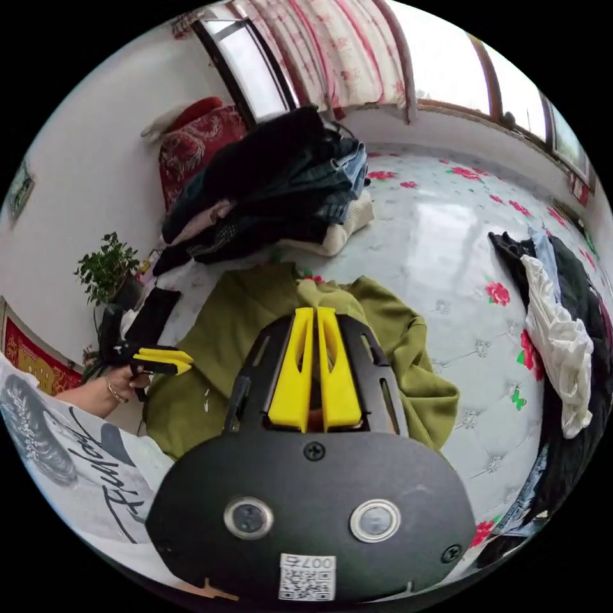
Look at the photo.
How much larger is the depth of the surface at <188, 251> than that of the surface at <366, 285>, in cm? 30.5cm
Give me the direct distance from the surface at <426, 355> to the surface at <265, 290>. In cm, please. 50.7cm
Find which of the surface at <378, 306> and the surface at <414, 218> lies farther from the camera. The surface at <414, 218>
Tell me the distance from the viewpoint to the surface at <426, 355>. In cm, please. 34.7cm
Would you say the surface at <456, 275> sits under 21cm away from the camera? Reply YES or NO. NO
